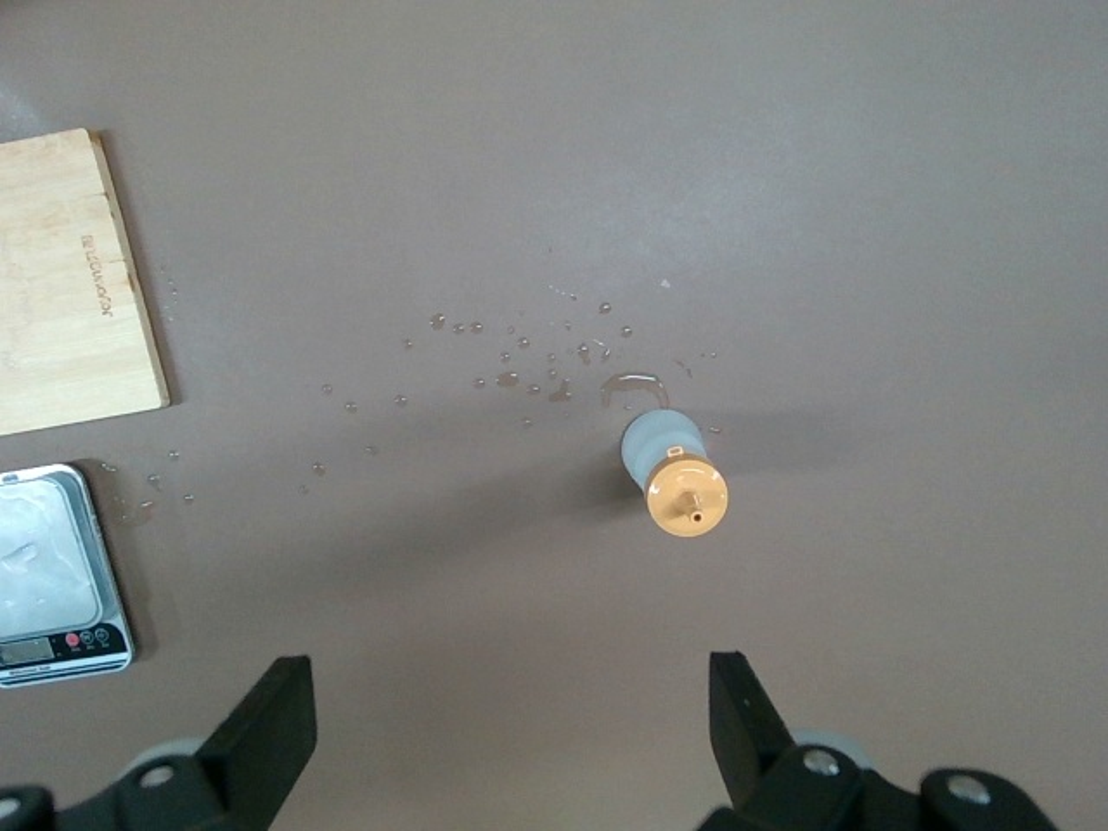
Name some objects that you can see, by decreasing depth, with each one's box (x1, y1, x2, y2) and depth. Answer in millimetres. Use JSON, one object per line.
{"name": "digital kitchen scale", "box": [0, 464, 133, 687], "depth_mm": 607}
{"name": "wooden cutting board", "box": [0, 130, 170, 435], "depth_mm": 584}

